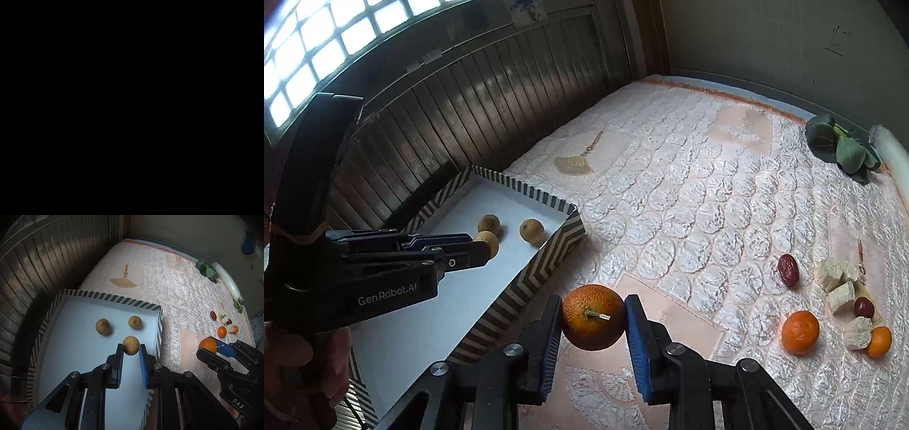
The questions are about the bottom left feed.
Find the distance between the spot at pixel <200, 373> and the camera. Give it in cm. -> About 16.5 centimeters from the camera.
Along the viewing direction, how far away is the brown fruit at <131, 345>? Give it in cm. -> I'd say 12.2 centimeters.
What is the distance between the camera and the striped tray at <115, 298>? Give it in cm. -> Roughly 18.9 centimeters.
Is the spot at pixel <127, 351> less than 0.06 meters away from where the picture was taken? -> No.
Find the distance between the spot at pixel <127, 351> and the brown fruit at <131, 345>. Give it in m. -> It comes to 0.009 meters.
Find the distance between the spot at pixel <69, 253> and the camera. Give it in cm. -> About 19.5 centimeters.
